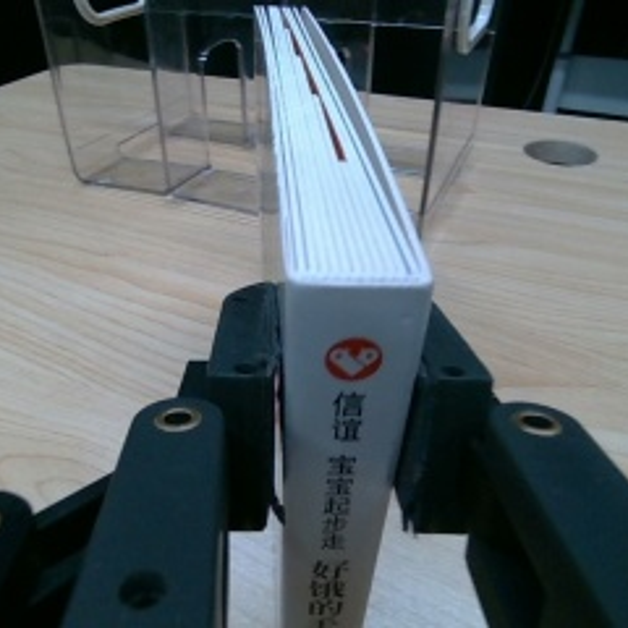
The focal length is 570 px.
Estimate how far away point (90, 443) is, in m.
0.21
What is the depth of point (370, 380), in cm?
7.5
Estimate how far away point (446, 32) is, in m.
0.24
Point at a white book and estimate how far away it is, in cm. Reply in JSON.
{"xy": [357, 273], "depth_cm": 6.8}
